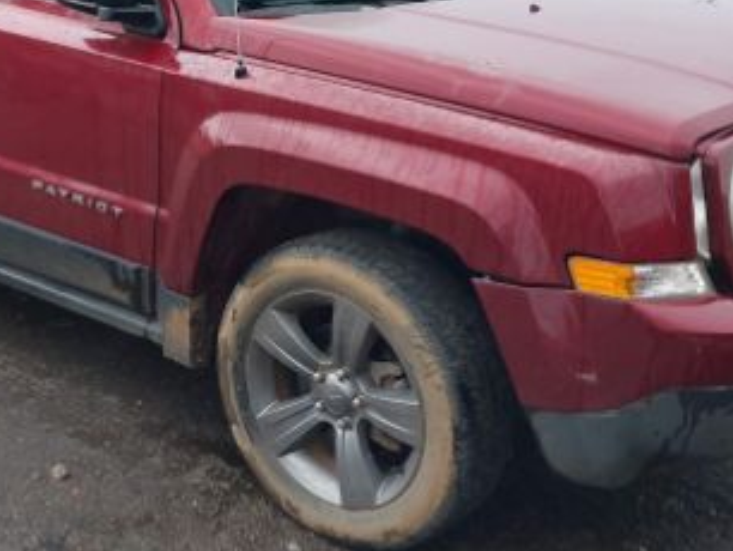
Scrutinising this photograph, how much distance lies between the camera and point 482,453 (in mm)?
2909

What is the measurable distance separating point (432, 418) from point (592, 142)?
2.47 feet

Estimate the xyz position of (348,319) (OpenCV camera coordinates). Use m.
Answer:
(-0.05, 0.11, 3.01)

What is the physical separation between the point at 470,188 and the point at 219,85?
0.74 meters

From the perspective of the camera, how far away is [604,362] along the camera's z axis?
264 centimetres

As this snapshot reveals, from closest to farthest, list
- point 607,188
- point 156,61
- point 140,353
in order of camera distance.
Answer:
point 607,188
point 156,61
point 140,353

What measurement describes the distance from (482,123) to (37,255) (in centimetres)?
159

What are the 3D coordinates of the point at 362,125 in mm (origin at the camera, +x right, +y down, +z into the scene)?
(-8, -347, 2820)

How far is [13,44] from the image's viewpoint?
3.40 m

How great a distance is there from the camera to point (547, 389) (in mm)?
2726

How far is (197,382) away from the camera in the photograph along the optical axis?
4.03 m

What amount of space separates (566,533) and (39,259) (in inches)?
66.8

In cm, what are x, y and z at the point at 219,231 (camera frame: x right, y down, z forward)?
(-39, -12, 321)

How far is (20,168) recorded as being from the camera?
353 centimetres

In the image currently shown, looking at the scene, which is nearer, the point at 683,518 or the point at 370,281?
the point at 370,281

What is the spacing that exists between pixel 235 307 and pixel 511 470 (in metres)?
0.98

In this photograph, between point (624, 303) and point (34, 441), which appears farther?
point (34, 441)

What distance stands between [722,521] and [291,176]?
1.50m

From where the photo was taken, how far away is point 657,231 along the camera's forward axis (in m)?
2.56

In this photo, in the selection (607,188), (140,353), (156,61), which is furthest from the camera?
(140,353)

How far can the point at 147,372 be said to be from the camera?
4059 mm

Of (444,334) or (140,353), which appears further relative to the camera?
(140,353)

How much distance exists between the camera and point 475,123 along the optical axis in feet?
8.86
